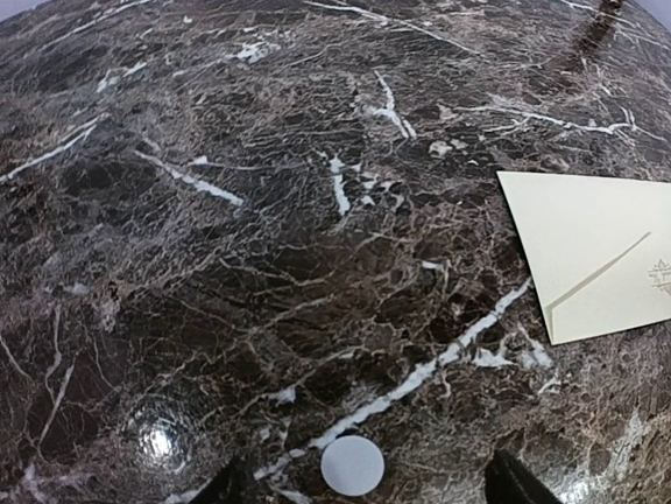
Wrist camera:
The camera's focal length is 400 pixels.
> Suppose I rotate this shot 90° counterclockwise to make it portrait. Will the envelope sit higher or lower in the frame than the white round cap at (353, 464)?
Higher.
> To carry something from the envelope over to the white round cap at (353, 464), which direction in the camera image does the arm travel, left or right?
Left.
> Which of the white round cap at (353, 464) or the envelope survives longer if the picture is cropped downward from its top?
The white round cap.
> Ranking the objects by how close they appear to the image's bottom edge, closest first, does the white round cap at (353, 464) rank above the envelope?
Yes.
